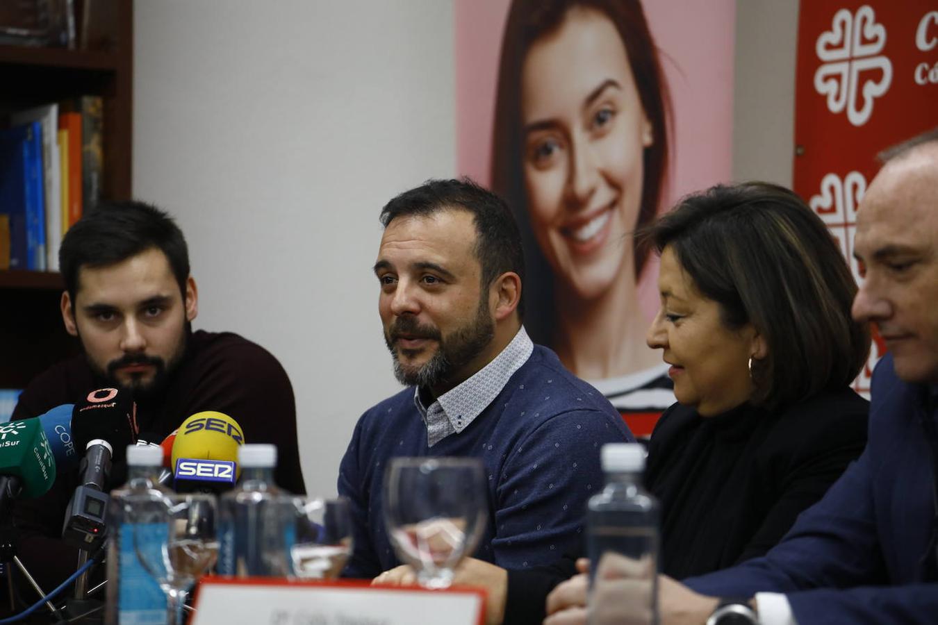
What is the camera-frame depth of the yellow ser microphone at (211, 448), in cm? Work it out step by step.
Edge pixels: (207, 410), (207, 493)
True span parallel to the image plane: about 7.9 cm
Span in the image = 493 - 410 = 83 px
Focal length: about 4010 px
Distance = focal length * true span / span in the image = 4010 * 7.9 / 83 = 381.7 cm
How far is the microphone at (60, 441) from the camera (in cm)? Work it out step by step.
Edge pixels: (56, 406), (71, 465)
True span parallel to the image plane: about 6.1 cm
Span in the image = sqrt((71 - 56)^2 + (465 - 406)^2) = 61 px
Distance = focal length * true span / span in the image = 4010 * 6.1 / 61 = 401.0 cm
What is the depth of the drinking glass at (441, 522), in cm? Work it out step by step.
Edge pixels: (434, 457), (434, 588)
True span parallel to the image plane: about 11.4 cm
Span in the image = 588 - 457 = 131 px
Distance = focal length * true span / span in the image = 4010 * 11.4 / 131 = 349.0 cm
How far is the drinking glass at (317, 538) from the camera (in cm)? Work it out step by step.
Edge pixels: (322, 498), (322, 579)
True span parallel to the image plane: about 7.2 cm
Span in the image = 579 - 498 = 81 px
Distance = focal length * true span / span in the image = 4010 * 7.2 / 81 = 356.4 cm
